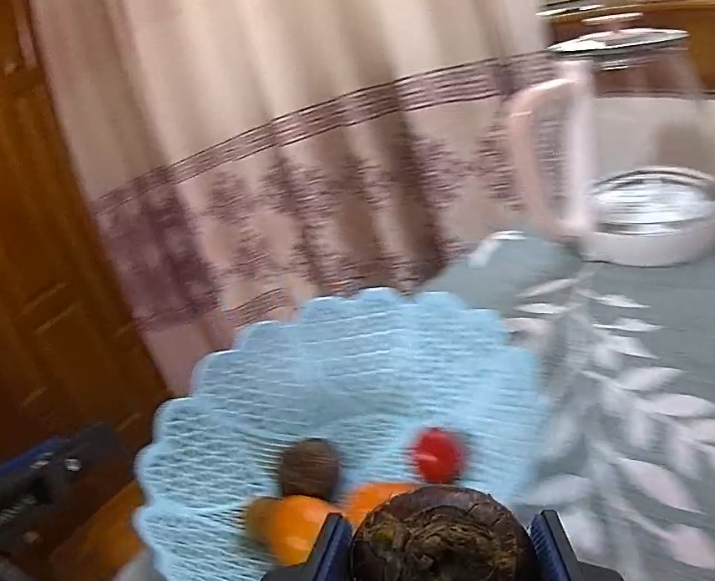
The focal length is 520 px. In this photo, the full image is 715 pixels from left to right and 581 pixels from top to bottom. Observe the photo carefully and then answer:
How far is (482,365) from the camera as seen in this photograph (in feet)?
0.895

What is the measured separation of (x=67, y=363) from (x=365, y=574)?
69.49 inches

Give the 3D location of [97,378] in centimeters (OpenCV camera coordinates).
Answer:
(-91.7, 25.9, 161.7)

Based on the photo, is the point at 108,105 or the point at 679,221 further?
the point at 108,105

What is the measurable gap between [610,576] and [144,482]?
234 millimetres

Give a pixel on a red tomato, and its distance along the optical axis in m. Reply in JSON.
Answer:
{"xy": [438, 453], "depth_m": 0.241}

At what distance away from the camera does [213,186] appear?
1.199m

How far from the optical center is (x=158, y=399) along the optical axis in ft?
5.805

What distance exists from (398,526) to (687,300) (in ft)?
1.011

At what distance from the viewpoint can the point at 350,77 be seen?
2.331 ft

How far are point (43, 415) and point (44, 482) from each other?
1659 mm

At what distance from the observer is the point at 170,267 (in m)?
1.418

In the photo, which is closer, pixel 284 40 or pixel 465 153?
pixel 465 153

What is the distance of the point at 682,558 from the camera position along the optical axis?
0.160 metres

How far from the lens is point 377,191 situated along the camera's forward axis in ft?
2.538

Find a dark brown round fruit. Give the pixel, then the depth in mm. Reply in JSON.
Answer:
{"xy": [444, 576], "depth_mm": 90}

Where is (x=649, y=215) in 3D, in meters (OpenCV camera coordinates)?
(0.235, -0.071, 0.373)

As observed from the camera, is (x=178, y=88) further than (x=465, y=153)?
Yes

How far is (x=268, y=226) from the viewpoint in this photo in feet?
3.502

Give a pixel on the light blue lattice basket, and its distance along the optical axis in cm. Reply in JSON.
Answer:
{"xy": [246, 378], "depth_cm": 31.7}
